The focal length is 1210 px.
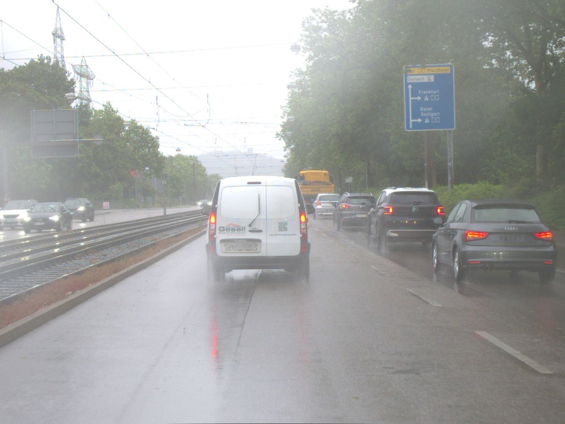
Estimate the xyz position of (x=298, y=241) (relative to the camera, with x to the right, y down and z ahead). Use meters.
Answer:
(0.25, 0.48, 19.36)

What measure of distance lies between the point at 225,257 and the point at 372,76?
5644 cm

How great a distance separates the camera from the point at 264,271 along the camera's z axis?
19578 millimetres

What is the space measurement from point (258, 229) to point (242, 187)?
0.73m

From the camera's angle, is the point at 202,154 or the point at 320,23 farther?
the point at 320,23

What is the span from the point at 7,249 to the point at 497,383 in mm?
27997

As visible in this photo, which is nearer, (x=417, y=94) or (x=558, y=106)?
(x=558, y=106)

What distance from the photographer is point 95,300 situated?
16.8m

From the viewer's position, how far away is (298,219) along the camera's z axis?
19.4 meters

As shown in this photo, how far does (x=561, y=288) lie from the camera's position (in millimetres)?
19547

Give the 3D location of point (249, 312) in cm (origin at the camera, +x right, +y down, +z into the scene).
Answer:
(-54, 159, 1937)

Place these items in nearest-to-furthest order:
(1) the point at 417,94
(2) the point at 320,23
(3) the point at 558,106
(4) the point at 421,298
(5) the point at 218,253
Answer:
(4) the point at 421,298 → (5) the point at 218,253 → (3) the point at 558,106 → (1) the point at 417,94 → (2) the point at 320,23

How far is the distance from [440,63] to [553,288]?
44.7 m

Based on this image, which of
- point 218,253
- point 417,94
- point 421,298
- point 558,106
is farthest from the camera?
point 417,94

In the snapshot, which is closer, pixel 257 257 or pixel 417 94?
pixel 257 257

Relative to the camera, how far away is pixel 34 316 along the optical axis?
15402 millimetres

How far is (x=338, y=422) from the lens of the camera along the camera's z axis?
826 centimetres

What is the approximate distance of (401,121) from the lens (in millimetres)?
63296

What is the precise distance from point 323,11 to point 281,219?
56817 millimetres

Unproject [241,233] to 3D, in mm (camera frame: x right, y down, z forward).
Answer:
(-658, 340, 19412)

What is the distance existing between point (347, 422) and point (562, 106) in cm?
4027

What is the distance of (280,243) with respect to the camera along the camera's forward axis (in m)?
19.4

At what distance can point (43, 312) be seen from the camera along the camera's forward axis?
52.2 ft
